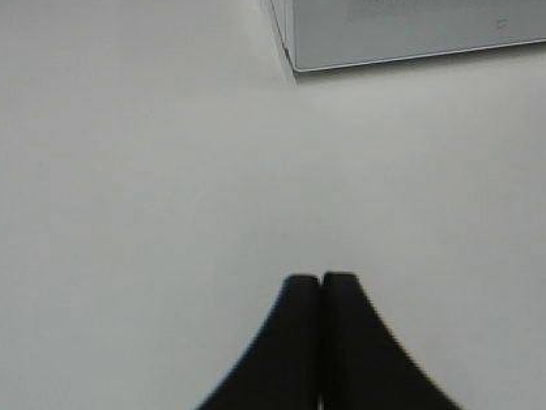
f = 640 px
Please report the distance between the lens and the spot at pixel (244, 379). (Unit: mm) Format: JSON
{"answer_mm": 84}
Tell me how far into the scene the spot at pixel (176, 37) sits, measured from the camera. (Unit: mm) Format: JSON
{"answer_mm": 565}
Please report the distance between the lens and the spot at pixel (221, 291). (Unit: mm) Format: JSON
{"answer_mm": 404}
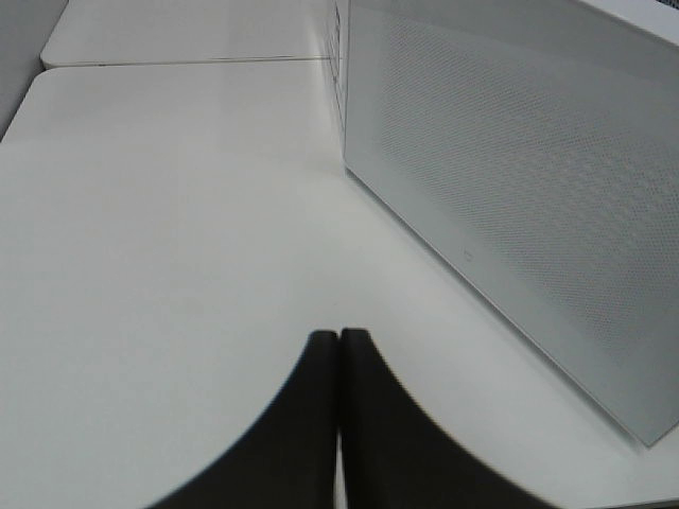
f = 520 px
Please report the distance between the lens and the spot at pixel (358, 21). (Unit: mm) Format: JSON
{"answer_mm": 420}
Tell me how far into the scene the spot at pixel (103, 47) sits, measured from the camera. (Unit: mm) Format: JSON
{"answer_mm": 704}
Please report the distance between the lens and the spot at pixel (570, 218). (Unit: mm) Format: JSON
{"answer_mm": 320}
